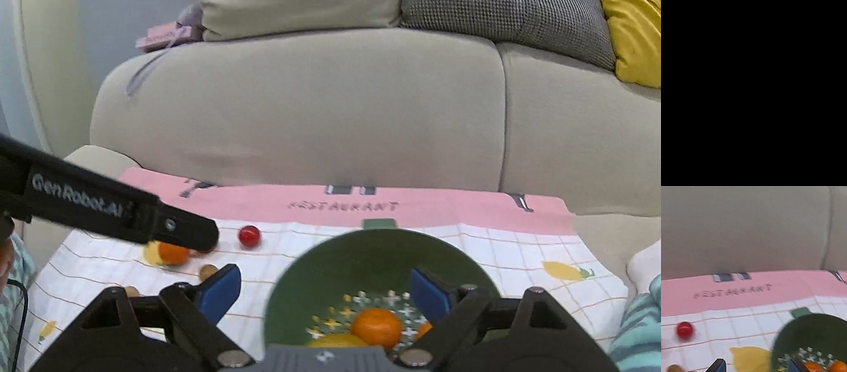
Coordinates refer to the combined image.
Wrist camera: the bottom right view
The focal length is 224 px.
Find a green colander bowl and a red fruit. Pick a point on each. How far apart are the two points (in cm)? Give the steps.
Green colander bowl: pixel (827, 338), depth: about 37.0 cm
Red fruit: pixel (684, 330), depth: about 34.9 cm
Offset across the image: about 24.0 cm
Depth offset = 37.0 - 34.9 = 2.1 cm
Total distance = sqrt(offset across the image^2 + depth offset^2) = sqrt(24.0^2 + 2.1^2) = 24.1 cm
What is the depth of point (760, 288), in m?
0.485
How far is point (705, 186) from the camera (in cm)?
41.6
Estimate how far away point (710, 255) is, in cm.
48.1
